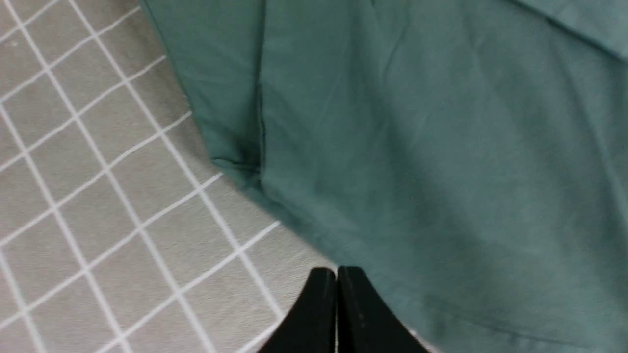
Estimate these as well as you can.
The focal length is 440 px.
what depth is pixel (x=587, y=329) at
A: 23.7 centimetres B: 93.7 centimetres C: 47.2 centimetres
Answer: A
Could you work out the distance between pixel (x=587, y=329) and pixel (x=166, y=37)?
A: 32.2 centimetres B: 12.6 centimetres C: 7.9 centimetres D: 20.2 centimetres
Answer: A
Need depth of pixel (x=328, y=150) from the camera.
A: 27.6 centimetres B: 12.7 centimetres C: 5.9 centimetres
Answer: A
How far back from the lens is pixel (x=39, y=285)?
A: 87.7 centimetres B: 48.5 centimetres C: 26.9 centimetres D: 158.5 centimetres
Answer: C
In this picture, how far from the camera is pixel (x=254, y=277)?
A: 41.2 centimetres B: 26.0 centimetres C: 65.2 centimetres D: 103.3 centimetres
Answer: B
How far are pixel (x=391, y=293) and pixel (x=254, y=277) from each other?
A: 3.9 centimetres B: 7.9 centimetres C: 1.9 centimetres
Answer: B
